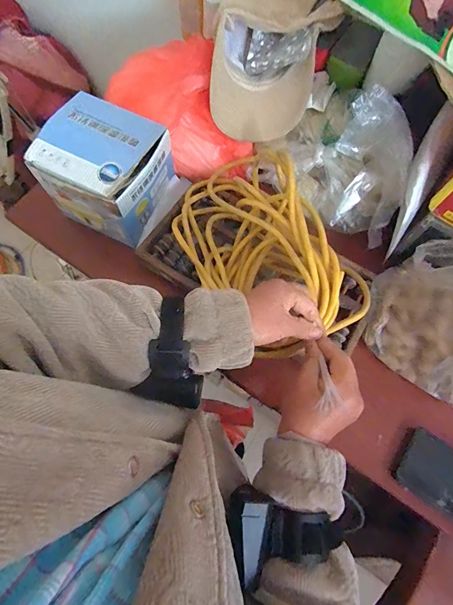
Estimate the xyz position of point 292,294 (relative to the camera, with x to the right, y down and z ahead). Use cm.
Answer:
(6.5, -0.7, 32.5)

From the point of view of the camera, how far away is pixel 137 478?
20.9 cm

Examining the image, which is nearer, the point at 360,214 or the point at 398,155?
the point at 398,155

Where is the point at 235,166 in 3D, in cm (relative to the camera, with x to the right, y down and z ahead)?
(1.5, -22.2, 54.4)

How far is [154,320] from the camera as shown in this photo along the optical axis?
11.35 inches

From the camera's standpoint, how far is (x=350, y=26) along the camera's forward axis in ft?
1.605

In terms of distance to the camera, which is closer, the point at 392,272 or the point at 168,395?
the point at 168,395

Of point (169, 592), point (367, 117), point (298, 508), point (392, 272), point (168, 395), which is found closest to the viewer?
point (169, 592)

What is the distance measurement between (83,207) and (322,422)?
42.0 centimetres

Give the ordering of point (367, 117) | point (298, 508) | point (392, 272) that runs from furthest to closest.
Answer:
point (392, 272)
point (367, 117)
point (298, 508)

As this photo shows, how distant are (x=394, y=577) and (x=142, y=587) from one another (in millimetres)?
625

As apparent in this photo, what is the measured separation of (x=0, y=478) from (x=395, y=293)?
0.482 meters

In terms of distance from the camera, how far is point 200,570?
0.573 feet

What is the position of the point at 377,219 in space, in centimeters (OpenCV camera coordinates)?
(23.1, -12.6, 50.9)

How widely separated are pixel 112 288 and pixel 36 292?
0.061 metres

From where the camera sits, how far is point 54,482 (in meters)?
0.155

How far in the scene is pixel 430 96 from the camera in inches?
19.59

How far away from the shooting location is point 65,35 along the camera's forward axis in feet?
3.130

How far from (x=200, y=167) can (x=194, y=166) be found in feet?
0.034

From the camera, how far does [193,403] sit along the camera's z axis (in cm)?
33.4

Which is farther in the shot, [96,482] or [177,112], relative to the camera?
[177,112]

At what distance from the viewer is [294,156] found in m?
0.522

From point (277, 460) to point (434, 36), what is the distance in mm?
422
